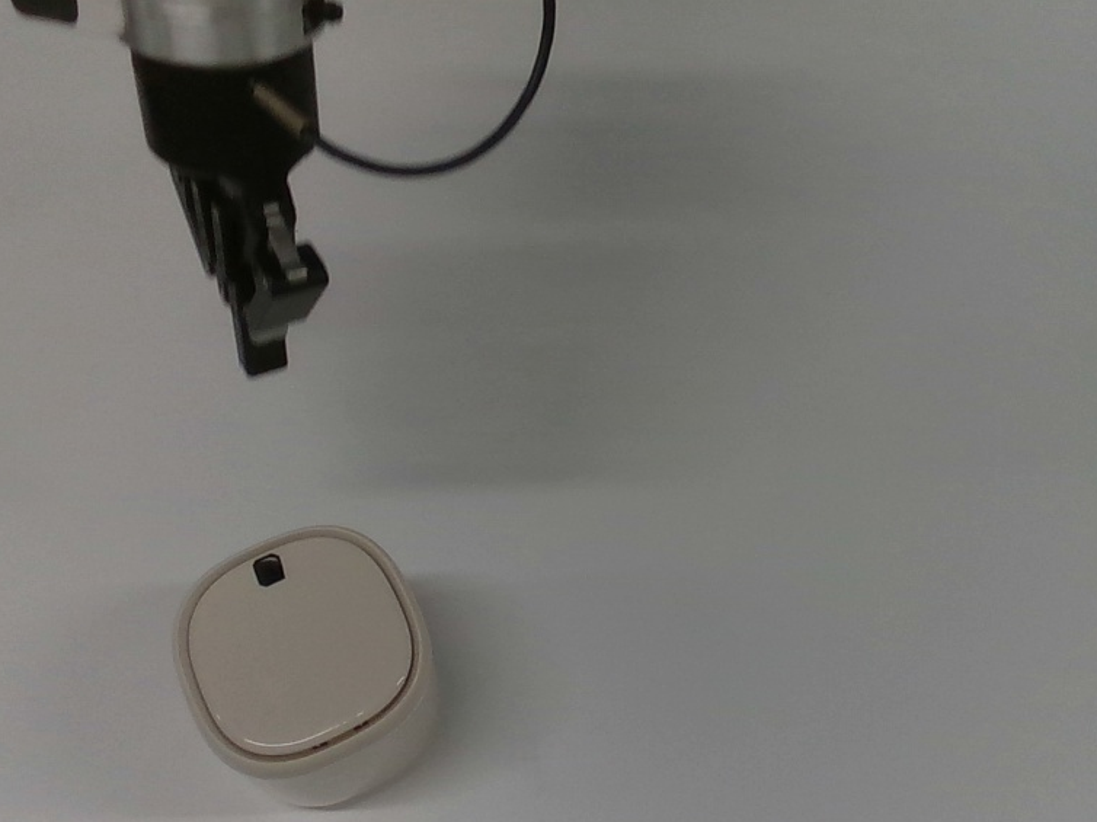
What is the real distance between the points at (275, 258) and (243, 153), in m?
0.048
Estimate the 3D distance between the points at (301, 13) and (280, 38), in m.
0.014
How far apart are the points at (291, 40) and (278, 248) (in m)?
0.091
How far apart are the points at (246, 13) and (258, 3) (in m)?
0.006
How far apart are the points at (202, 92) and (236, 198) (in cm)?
5.5
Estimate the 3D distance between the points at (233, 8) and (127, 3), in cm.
4.2
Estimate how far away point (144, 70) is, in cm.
52.7
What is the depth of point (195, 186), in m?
0.589
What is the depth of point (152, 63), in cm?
53.1
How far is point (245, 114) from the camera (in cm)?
53.2
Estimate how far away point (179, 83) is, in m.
0.521
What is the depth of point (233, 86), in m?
0.522
